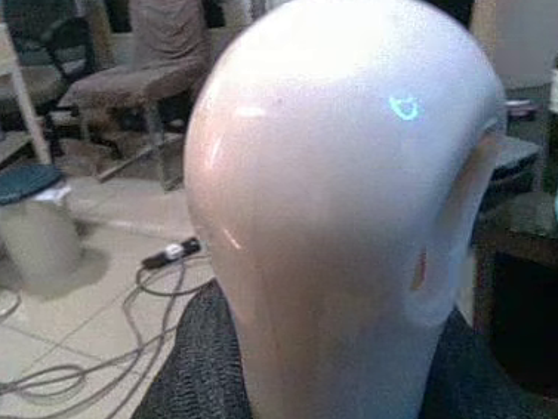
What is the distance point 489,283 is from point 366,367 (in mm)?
965

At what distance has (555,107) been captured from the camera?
105.6 cm

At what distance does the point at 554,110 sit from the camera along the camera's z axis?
1.063m

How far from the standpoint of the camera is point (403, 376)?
0.056 meters

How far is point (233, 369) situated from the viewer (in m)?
0.063

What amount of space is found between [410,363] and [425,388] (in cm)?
1.3

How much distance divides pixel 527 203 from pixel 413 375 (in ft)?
3.157

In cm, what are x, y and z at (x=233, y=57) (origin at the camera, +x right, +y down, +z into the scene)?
(-0.5, -1.6, 6.5)

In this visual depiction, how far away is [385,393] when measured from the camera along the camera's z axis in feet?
0.184

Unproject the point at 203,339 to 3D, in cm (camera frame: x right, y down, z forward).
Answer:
(-0.9, 1.5, 6.7)

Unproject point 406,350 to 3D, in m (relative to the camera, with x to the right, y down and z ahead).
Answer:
(0.012, 0.013, 0.055)

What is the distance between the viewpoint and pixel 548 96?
1.342 metres

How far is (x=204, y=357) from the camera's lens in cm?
6.4

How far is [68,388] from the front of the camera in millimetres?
1223

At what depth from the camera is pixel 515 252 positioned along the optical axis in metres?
0.897
